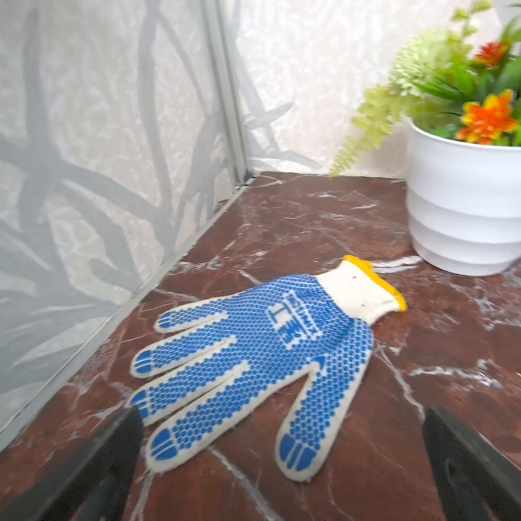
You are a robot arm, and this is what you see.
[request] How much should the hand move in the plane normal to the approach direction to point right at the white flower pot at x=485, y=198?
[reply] 0.144 meters right; 0.030 meters up.
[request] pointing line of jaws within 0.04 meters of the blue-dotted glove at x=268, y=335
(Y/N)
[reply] N.
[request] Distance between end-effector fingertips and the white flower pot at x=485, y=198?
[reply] 0.204 meters.
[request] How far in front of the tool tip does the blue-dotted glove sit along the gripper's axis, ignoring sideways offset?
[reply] 0.122 meters.
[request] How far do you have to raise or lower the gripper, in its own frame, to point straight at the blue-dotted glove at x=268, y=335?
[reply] 0.070 meters down.
